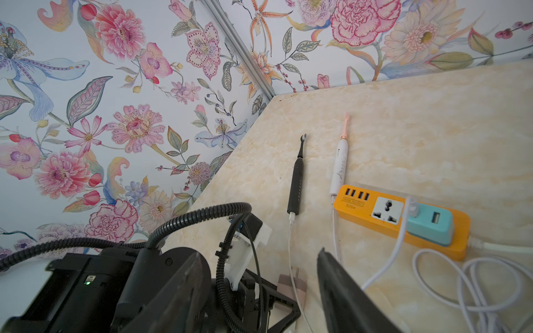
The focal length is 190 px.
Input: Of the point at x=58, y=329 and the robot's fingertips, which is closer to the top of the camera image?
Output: the robot's fingertips
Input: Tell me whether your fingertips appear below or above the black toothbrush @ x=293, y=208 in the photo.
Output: below
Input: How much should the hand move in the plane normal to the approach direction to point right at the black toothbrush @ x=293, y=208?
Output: 6.5 cm right and 16.9 cm down
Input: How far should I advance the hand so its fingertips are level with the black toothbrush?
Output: 24.1 cm
